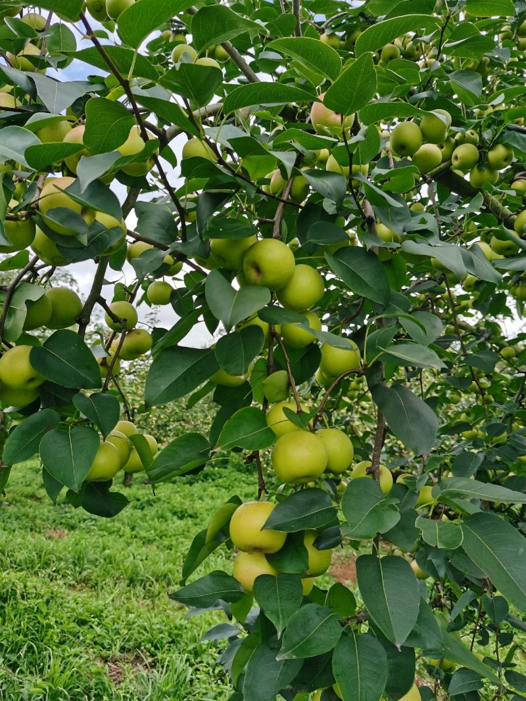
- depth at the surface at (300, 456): 80.2 cm
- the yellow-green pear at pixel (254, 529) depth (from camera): 79.4 cm
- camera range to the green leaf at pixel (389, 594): 75.7 cm
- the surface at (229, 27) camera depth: 75.2 cm
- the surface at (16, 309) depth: 88.7 cm
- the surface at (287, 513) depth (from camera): 78.5 cm
